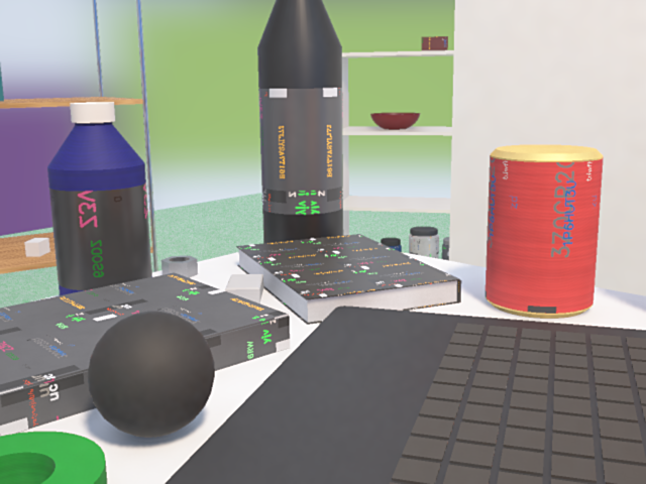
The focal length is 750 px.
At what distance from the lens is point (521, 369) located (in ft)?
1.25

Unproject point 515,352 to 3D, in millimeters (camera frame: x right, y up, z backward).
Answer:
(105, -60, -408)

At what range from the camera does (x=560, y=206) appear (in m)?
0.48

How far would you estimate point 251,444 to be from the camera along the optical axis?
1.018 ft

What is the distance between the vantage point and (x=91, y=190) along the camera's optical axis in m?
0.51

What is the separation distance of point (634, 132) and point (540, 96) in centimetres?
11.7

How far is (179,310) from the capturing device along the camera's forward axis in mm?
460

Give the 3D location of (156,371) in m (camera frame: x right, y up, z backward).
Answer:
(-0.070, -0.055, -0.317)

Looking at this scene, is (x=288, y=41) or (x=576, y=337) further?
(x=288, y=41)

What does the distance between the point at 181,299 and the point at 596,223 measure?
277 mm

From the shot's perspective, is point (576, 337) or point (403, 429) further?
point (576, 337)

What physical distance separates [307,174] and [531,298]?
0.24 metres

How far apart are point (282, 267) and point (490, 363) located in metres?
0.22

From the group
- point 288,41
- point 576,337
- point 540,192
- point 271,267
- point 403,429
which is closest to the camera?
point 403,429

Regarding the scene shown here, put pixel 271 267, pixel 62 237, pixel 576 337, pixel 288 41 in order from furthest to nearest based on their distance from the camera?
pixel 288 41, pixel 271 267, pixel 62 237, pixel 576 337

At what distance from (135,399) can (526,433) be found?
0.17 m

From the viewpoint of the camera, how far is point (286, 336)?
45.0 centimetres

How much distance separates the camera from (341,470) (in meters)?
0.29

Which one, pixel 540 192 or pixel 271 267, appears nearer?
pixel 540 192

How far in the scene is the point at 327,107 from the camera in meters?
0.66

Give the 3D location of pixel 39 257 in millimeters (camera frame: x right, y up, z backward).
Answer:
(-582, -32, -1541)

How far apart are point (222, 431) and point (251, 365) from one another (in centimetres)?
10.5

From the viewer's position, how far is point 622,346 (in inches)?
16.33
